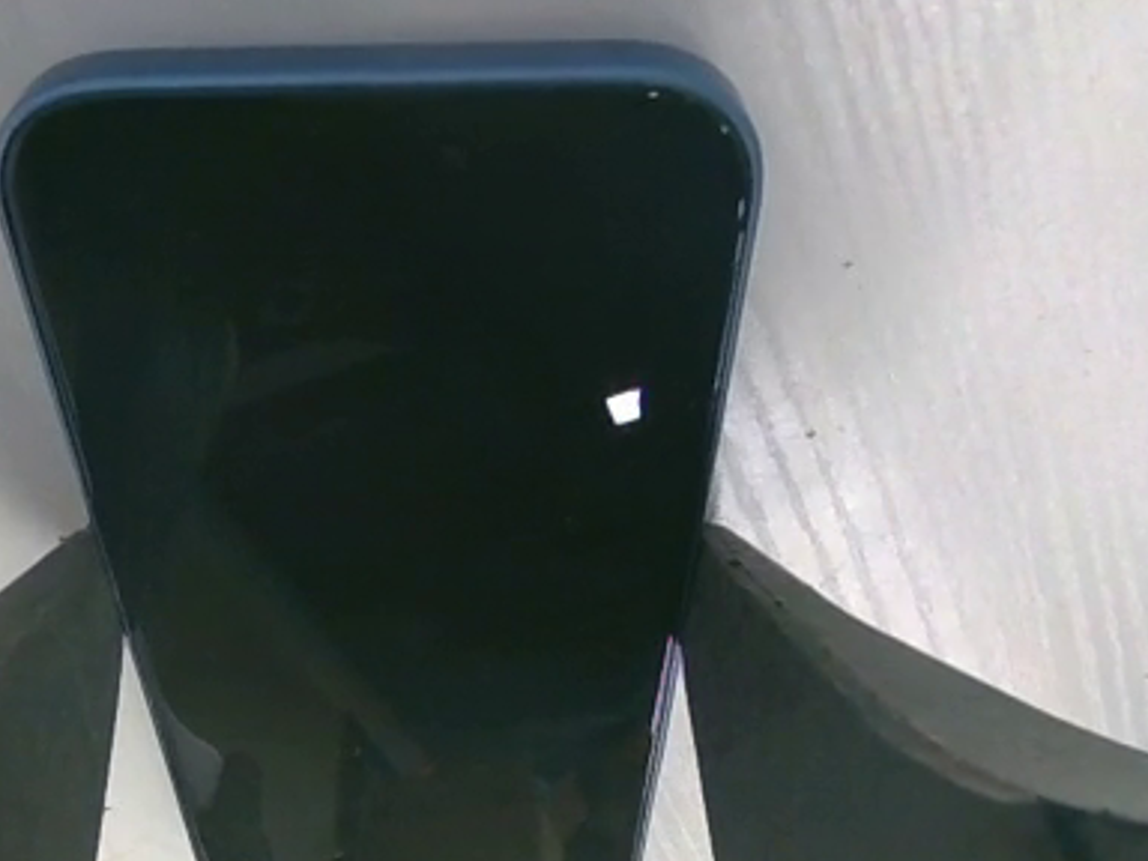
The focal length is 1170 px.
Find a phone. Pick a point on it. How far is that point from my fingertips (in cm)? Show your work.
Where the fingertips would meet: at (408, 551), depth ≈ 14.9 cm
Phone: at (387, 429), depth ≈ 12.5 cm
Forward = object depth - fingertip depth = 12.5 - 14.9 = -2.4 cm
Right of the fingertips ≈ -0.2 cm
Down from the fingertips ≈ -1.6 cm
Total distance = √(forward² + right² + down²) = √((-2.4)² + (-0.2)² + (-1.6)²) = 2.9 cm
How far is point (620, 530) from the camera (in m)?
0.132
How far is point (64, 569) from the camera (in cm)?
12.6
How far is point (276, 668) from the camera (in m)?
0.149
